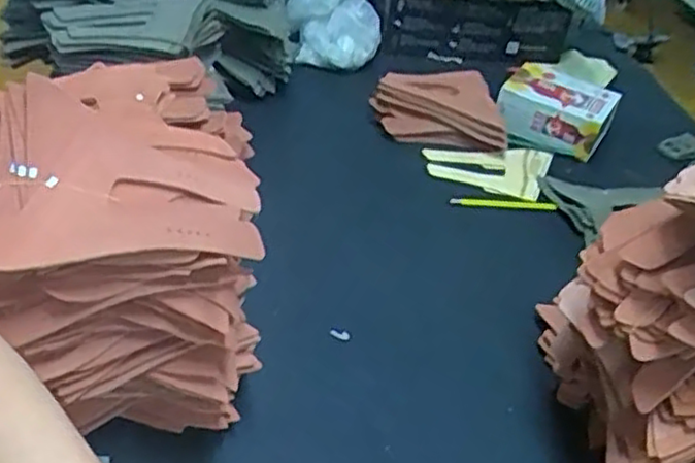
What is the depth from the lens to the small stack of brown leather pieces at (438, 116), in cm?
110.0
